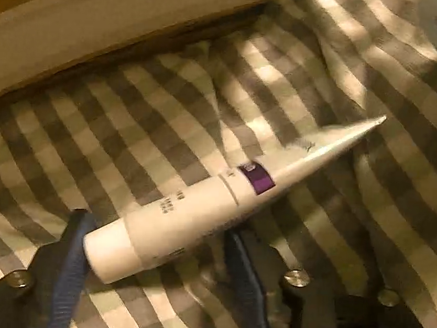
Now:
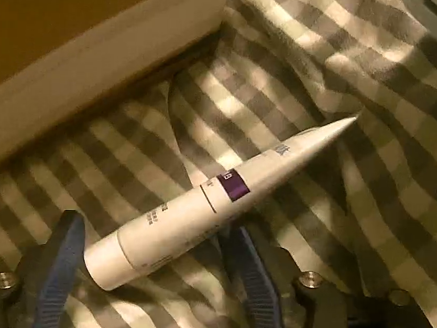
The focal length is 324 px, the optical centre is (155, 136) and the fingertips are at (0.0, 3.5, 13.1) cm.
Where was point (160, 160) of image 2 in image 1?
[195, 111]
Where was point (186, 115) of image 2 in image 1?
[222, 76]
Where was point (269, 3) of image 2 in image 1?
out of view
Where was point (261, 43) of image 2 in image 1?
[305, 22]
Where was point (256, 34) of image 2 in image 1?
[301, 14]
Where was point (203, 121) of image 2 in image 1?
[239, 83]
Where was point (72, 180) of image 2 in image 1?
[97, 118]
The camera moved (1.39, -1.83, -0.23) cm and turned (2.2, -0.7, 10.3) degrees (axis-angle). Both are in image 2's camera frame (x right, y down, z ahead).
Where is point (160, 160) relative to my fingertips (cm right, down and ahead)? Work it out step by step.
In image 1: (195, 111)
Lens distortion: small
Without the rotation = (195, 111) rotated by (-2.2, 0.7, -10.3) degrees = (195, 116)
Disparity in y = 116 - 160 = -44 px
Pixels from centre = 116 - 136 = -20 px
Depth = (focal length × move down - pixels from centre × move ahead) / disparity = (324 × (-1.83) - (-20) × (-0.23)) / (-44) = (-592.92 - 4.6) / (-44) = -597.52 / (-44) = 13.6 cm
Right of the camera = (x - centre x) × depth / focal length = (160 - 155) × 13.6 / 324 = 0.2 cm
Down from the camera = (y - centre y) × depth / focal length = (160 - 136) × 13.6 / 324 = 1.0 cm
Offset = (right, down, depth) - fingertips = (0.2, 1.0, 13.6) - (0.0, 3.5, 13.1) = (0.2, -2.5, 0.5) cm
Between the fingers? no
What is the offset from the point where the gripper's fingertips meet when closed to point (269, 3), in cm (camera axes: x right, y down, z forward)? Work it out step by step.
In image 1: out of view, so can't triangulate
Depth by eye ≈ 13.6 cm
Right of the camera ≈ 5.3 cm
Down from the camera ≈ -6.2 cm
Offset = (right, down, depth) - fingertips = (5.3, -6.2, 13.6) - (0.0, 3.5, 13.1) = (5.3, -9.7, 0.5) cm
Between the fingers? no
